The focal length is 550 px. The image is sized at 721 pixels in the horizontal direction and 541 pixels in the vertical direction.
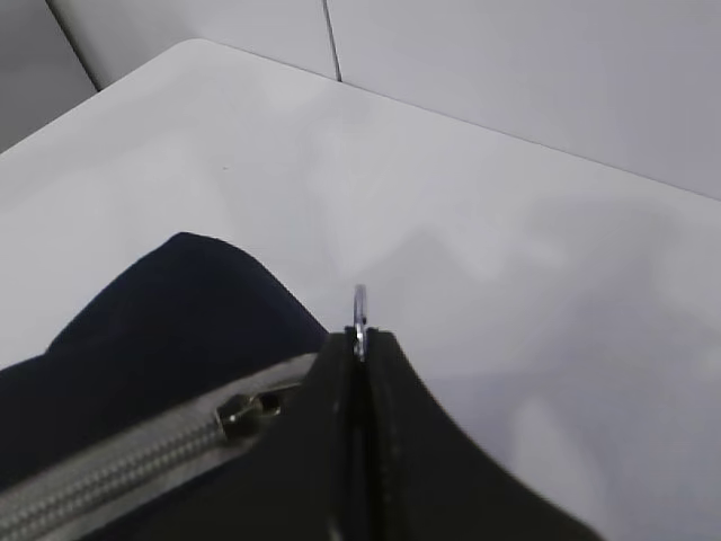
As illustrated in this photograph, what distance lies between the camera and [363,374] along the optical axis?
0.100m

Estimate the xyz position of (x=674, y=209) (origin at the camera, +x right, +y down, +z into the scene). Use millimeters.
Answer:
(232, -30, 416)

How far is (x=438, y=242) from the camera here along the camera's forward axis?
0.433 metres

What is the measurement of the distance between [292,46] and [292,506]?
0.623 metres

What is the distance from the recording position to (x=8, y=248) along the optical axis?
50.9cm

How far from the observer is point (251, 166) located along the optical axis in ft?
1.762

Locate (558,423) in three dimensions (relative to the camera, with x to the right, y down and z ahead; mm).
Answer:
(114, 101, 325)

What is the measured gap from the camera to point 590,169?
45.9 cm

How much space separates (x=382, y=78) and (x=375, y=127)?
5.6 centimetres

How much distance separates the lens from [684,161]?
1.356 ft

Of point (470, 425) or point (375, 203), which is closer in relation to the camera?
point (470, 425)

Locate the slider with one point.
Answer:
[249, 409]

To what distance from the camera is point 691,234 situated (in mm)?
398

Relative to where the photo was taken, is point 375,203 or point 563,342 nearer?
point 563,342

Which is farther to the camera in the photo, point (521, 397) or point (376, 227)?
point (376, 227)

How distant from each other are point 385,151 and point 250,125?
0.160 meters

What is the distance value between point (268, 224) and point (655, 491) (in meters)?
0.334

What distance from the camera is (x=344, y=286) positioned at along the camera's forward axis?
41.8 cm
